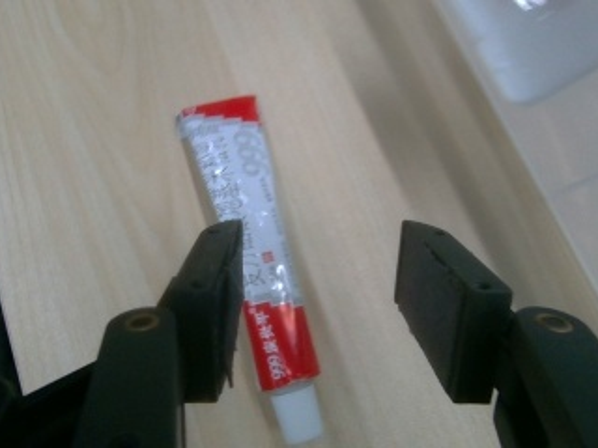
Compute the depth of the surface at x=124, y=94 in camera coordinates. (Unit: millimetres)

166 millimetres

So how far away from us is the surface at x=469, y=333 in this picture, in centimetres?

7.3 centimetres

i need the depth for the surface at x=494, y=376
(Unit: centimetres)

7.5 centimetres

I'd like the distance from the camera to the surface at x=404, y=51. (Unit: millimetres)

187 millimetres

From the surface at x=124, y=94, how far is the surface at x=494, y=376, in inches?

6.4 inches

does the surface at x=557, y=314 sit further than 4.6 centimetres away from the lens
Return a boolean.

True

